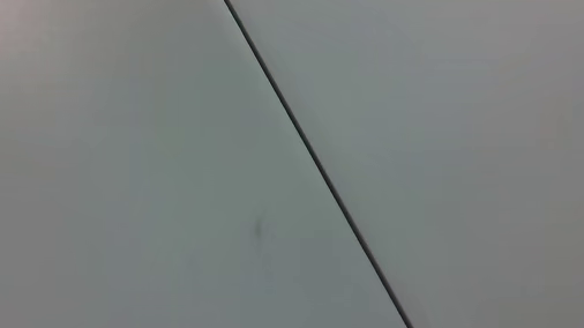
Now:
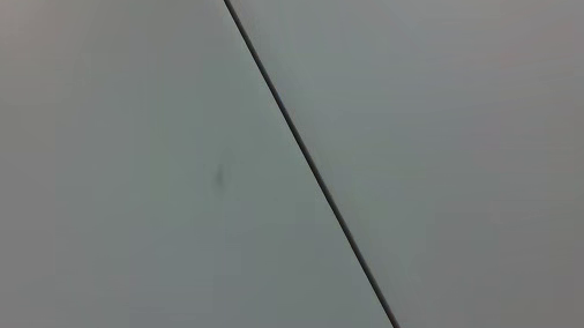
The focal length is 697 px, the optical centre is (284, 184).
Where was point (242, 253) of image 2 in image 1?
[284, 304]
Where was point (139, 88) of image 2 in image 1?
[179, 147]
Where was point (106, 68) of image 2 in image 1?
[148, 129]
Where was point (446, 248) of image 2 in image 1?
[482, 296]
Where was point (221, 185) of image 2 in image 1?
[260, 238]
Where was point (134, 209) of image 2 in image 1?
[178, 264]
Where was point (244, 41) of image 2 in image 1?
[277, 98]
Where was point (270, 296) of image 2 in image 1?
out of view
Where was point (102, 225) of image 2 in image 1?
[148, 280]
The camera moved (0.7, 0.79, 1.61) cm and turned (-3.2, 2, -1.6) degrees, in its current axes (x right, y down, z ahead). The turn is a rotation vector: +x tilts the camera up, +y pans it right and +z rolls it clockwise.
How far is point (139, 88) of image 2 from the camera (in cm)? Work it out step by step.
In image 1: (179, 147)
Lens distortion: small
Corrected for the turn = (179, 147) rotated by (3.2, -2, 1.6) degrees = (155, 104)
Shift in x = 155 - 139 = 16 px
Pixels from centre = 155 - 284 = -129 px
Depth = (focal length * move right - pixels from centre * move ahead) / shift = (697 * 0.7 - (-129) * 1.61) / 16 = (487.9 - (-207.69)) / 16 = 695.59 / 16 = 43.5 cm
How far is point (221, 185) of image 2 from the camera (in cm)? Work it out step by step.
In image 1: (260, 238)
Lens distortion: small
Corrected for the turn = (260, 238) rotated by (3.2, -2, 1.6) degrees = (235, 198)
Shift in x = 235 - 221 = 14 px
Pixels from centre = 235 - 284 = -49 px
Depth = (focal length * move right - pixels from centre * move ahead) / shift = (697 * 0.7 - (-49) * 1.61) / 14 = (487.9 - (-78.89)) / 14 = 566.79 / 14 = 40.5 cm
